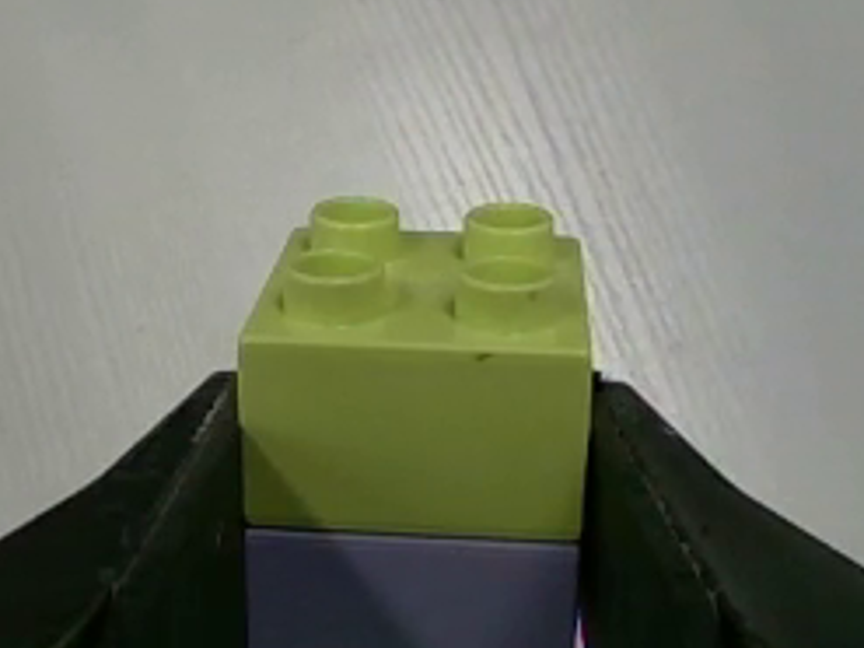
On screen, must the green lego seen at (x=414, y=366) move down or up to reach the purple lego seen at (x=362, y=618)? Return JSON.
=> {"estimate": "down"}
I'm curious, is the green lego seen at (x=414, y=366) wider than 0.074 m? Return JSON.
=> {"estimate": false}
